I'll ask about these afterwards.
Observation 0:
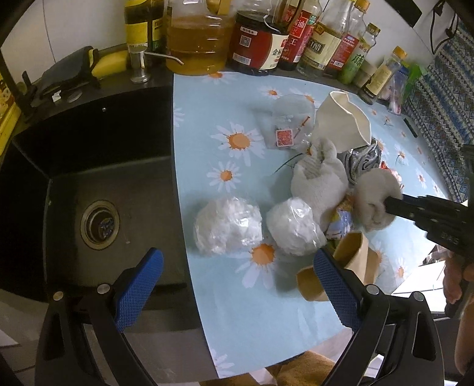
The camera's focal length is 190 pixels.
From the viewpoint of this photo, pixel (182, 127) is 21.9 centimetres away.
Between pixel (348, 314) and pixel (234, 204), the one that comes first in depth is pixel (348, 314).
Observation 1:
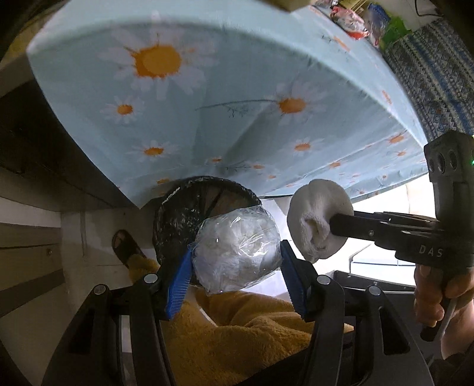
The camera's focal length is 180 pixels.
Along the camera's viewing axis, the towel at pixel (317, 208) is 13.4 centimetres out.
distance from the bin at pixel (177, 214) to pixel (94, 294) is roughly 37.9 centimetres
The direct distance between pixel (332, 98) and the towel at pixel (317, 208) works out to 9.0 centimetres.
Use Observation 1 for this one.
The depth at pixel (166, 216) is 36.5 centimetres.
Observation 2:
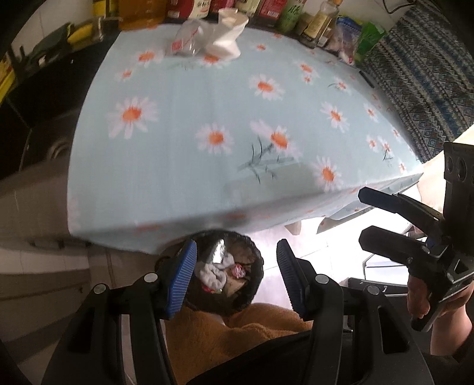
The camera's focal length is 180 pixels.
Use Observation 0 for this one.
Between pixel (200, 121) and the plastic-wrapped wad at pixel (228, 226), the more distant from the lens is pixel (200, 121).
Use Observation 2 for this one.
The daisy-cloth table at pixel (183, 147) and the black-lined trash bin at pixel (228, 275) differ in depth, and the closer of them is the daisy-cloth table.
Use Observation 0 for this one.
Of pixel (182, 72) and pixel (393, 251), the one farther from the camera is pixel (182, 72).
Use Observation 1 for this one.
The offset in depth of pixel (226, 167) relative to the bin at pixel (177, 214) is -12.7 centimetres.
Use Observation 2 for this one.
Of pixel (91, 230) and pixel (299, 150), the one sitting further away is pixel (299, 150).
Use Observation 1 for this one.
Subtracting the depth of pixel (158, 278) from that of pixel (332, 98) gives 4.4 centimetres.
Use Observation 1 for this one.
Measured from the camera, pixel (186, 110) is 12.5 centimetres away.
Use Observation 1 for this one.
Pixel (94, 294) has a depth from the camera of 5.6 centimetres.
